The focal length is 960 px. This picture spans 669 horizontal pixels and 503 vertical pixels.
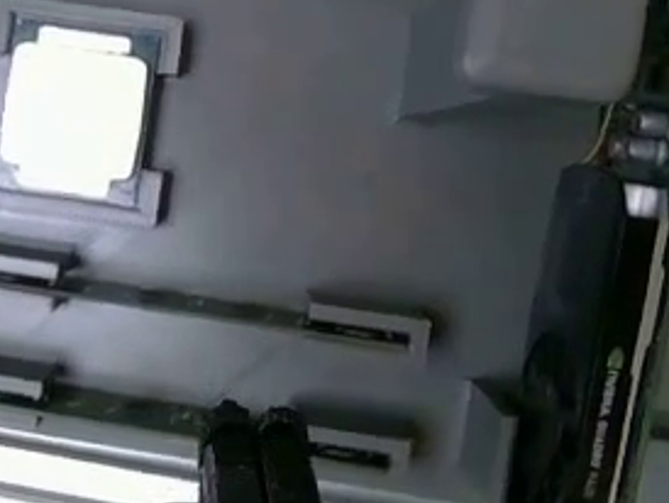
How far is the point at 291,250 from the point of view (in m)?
0.301

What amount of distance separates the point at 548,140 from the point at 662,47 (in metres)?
0.064

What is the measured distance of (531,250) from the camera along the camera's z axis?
12.08 inches

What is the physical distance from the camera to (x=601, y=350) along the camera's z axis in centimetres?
23.9

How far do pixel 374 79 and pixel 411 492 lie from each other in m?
0.129

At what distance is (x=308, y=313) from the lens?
11.36 inches

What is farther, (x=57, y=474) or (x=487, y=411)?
(x=57, y=474)

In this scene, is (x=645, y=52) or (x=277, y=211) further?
(x=277, y=211)

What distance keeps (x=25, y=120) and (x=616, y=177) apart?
0.540 ft

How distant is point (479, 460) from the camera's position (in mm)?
293

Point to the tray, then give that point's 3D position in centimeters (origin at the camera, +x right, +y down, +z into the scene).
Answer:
(330, 199), at (-0.2, -1.6, 30.1)

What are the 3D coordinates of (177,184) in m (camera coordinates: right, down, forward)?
(-0.049, -0.021, 0.296)

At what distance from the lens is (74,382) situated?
0.300 meters

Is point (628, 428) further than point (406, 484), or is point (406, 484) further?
point (406, 484)

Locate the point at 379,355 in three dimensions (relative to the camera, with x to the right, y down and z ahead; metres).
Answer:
(0.013, 0.032, 0.305)

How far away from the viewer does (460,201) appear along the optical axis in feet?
0.997

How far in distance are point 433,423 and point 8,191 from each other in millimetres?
149

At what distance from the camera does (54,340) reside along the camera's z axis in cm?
29.7
